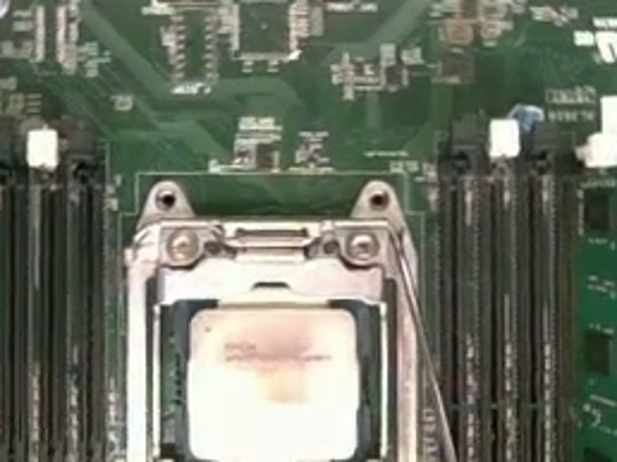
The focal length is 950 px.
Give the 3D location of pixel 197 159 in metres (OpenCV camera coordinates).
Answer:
(-0.030, -0.019, 0.249)

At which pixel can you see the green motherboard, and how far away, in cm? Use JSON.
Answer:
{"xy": [283, 37], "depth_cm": 25.0}

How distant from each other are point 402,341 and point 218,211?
59 millimetres

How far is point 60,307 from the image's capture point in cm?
24.7

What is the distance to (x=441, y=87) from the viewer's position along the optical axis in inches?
9.96

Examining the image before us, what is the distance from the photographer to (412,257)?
0.251 m

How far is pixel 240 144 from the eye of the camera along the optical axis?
0.820 ft

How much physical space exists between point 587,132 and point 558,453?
8.4 cm

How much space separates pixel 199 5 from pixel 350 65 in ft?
0.141

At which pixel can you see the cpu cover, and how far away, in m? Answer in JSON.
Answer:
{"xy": [271, 254], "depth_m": 0.244}

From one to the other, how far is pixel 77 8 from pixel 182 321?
0.287 ft

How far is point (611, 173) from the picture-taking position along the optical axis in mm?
231

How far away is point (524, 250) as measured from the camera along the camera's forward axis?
0.822 ft

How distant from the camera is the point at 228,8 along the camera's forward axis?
0.250 m

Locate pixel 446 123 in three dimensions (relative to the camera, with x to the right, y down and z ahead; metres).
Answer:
(0.036, -0.029, 0.253)

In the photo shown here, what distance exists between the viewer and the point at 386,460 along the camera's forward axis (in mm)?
251
